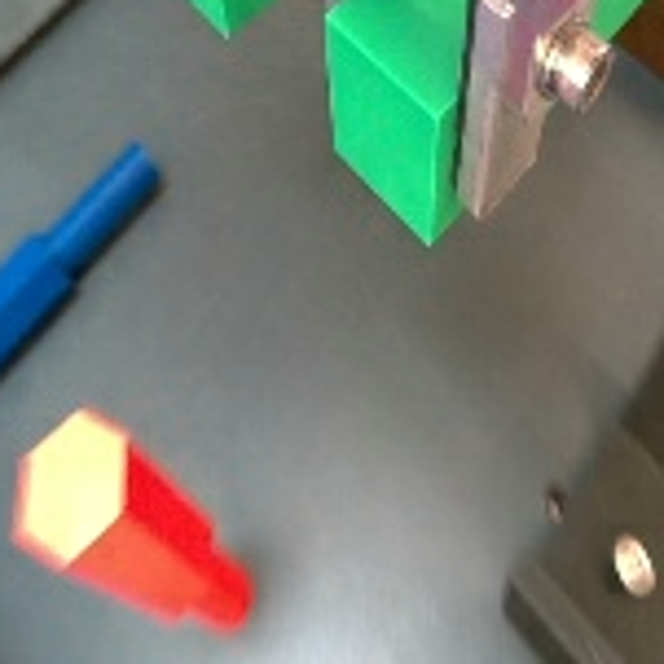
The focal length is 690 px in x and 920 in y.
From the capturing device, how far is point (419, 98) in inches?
5.08

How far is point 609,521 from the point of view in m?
0.207

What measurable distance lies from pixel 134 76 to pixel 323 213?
0.105 meters

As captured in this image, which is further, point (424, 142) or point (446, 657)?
point (446, 657)

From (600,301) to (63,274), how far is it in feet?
0.641

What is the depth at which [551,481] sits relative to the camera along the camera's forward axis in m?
0.220

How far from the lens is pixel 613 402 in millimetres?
224

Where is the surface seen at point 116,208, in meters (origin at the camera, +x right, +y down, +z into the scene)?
(-0.082, -0.036, 0.269)

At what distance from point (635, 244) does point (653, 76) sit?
2.31 inches

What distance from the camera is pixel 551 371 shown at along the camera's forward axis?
0.756 feet

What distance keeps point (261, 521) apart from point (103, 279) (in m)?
0.099

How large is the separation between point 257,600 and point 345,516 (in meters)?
0.033

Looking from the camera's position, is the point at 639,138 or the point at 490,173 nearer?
the point at 490,173

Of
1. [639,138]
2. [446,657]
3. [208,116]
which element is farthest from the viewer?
[208,116]

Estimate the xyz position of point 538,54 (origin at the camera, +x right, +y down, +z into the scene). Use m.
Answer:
(0.034, -0.034, 0.108)

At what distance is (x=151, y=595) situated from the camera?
6.52 inches

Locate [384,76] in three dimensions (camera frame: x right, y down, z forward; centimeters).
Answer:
(1.1, -3.8, 13.3)

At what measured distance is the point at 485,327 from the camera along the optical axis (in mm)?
239

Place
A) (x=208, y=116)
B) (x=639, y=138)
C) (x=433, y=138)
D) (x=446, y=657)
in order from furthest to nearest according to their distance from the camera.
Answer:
(x=208, y=116)
(x=639, y=138)
(x=446, y=657)
(x=433, y=138)

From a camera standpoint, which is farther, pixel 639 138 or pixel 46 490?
pixel 639 138

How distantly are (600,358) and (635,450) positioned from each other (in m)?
0.028

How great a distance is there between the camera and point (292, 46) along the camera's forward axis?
0.966ft

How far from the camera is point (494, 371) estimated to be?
0.768 feet
